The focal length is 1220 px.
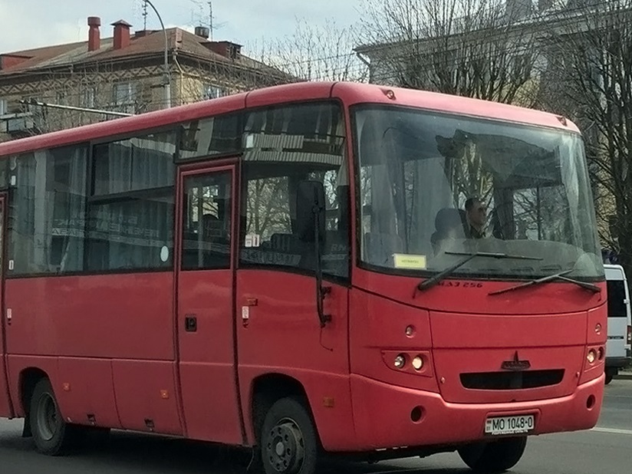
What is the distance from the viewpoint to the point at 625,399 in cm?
2031

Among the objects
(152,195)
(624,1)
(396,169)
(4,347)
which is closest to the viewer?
(396,169)

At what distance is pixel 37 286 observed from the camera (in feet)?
39.8

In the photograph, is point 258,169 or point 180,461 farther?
point 180,461

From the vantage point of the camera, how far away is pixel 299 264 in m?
8.98

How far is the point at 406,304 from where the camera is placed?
8.56 m

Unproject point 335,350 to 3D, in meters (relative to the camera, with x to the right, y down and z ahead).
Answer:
(0.14, 0.81, 8.70)

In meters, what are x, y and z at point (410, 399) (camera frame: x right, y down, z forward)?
(0.66, 1.14, 8.54)

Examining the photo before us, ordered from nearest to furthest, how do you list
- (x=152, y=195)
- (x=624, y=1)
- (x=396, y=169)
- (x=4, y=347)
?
(x=396, y=169) → (x=152, y=195) → (x=4, y=347) → (x=624, y=1)

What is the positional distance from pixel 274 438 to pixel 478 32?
2132 centimetres

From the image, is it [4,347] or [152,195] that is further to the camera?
[4,347]

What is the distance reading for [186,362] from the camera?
10090 millimetres

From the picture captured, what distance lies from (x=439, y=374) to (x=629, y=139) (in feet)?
70.2

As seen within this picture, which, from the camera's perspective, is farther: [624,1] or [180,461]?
[624,1]

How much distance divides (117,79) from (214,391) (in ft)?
137

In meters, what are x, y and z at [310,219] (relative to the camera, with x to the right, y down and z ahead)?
(-0.04, -0.12, 8.74)

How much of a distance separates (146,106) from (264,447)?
36695 mm

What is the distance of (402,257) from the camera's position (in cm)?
862

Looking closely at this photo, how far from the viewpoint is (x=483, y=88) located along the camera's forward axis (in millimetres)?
28809

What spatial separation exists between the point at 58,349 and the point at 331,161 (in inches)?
168

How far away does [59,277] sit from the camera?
11791 millimetres

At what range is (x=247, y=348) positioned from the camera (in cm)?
945

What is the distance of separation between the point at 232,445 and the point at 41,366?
3.16 metres
